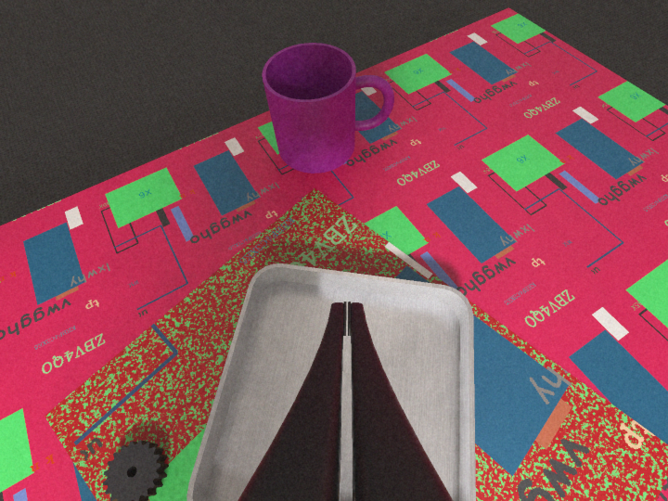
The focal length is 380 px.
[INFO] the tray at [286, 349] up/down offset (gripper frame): 3.7 inches down
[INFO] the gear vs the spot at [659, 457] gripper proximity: The gear
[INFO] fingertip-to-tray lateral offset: 1.8 inches left
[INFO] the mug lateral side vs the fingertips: Left
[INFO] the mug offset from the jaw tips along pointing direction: 8.4 inches
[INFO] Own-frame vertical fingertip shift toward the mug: Up
